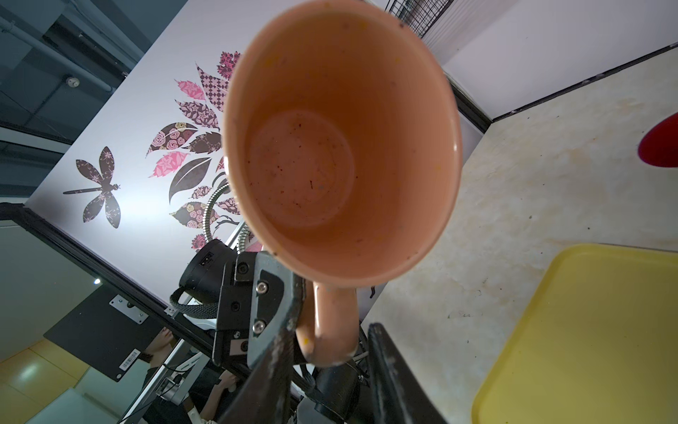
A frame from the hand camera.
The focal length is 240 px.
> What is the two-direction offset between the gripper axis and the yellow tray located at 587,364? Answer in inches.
Move 10.8in to the right and 6.6in down.
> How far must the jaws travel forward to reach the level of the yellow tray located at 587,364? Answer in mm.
Roughly 87mm ahead of the tips.
